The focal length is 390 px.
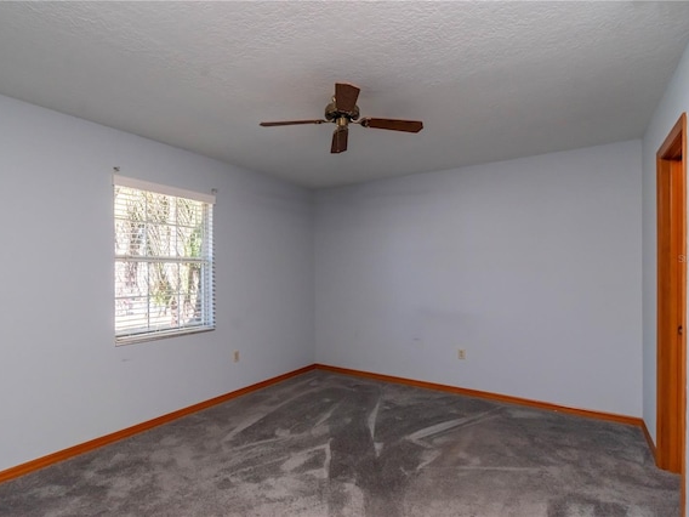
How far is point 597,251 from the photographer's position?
3.57 meters

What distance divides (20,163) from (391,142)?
2697mm

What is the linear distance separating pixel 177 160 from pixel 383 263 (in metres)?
2.53

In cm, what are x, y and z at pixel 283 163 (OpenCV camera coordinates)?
(-63, -97, 401)

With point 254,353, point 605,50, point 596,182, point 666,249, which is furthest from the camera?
point 254,353

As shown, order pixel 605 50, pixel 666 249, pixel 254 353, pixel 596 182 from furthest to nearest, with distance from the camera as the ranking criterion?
pixel 254 353 → pixel 596 182 → pixel 666 249 → pixel 605 50

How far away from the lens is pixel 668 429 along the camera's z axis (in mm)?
2602

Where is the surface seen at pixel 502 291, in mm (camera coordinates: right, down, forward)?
(1600, 338, 4032)

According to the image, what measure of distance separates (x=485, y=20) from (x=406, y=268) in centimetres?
308

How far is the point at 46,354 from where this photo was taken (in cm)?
262

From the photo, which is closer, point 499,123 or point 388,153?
point 499,123

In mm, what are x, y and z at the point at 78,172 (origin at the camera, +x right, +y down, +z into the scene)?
(-1953, -627, 2826)

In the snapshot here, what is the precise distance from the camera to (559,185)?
148 inches

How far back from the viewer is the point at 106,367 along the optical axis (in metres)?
2.97

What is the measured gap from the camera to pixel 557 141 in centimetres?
344

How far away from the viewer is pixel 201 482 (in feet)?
7.89

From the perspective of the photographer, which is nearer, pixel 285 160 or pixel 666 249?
pixel 666 249

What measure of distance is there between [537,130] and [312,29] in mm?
2160

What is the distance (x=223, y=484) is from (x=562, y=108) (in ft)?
10.8

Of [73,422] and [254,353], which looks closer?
[73,422]

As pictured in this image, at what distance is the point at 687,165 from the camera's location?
6.44ft

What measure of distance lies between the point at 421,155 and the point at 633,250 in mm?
1995

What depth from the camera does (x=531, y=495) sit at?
90.5 inches
